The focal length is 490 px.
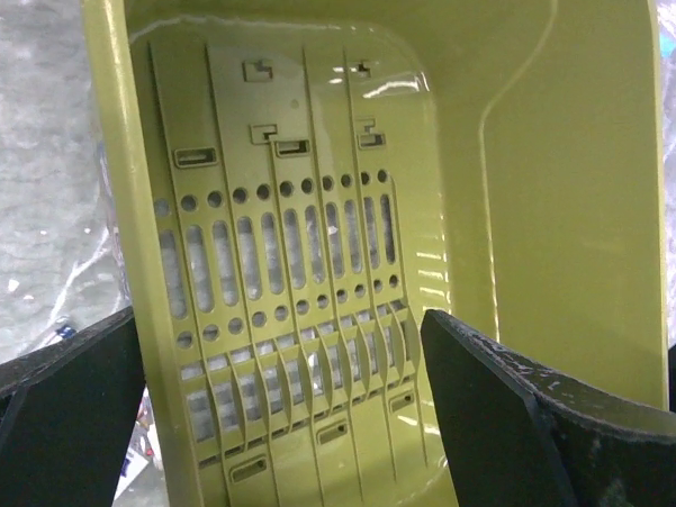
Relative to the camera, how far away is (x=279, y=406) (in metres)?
0.29

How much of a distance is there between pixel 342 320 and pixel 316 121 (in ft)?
0.40

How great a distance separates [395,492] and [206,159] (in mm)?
246

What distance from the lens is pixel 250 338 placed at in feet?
0.91

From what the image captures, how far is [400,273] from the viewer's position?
32.3 centimetres

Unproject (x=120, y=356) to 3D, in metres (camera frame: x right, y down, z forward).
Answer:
(-0.057, 0.027, 0.122)

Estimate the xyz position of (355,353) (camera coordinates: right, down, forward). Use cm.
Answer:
(1.1, 6.3, 30.7)

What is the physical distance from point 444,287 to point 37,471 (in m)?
0.28

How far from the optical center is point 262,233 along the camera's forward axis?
0.915 ft

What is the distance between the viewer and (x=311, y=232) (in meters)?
0.29

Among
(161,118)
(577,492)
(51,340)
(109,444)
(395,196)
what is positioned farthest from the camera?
(395,196)

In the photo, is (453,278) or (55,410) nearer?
(55,410)

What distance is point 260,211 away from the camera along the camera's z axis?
277mm

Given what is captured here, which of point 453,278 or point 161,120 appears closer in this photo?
point 161,120

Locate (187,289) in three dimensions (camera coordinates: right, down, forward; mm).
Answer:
(-82, 20, 259)

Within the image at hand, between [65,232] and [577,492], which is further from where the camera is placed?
[65,232]

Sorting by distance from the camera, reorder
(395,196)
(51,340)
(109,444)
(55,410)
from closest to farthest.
(55,410)
(109,444)
(51,340)
(395,196)

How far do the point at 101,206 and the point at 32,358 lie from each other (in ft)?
0.67

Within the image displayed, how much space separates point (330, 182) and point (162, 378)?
19.3cm

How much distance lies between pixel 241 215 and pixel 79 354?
178mm

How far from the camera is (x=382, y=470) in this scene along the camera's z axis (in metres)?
0.32

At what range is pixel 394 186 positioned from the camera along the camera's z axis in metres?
0.32

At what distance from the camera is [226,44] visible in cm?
26.0
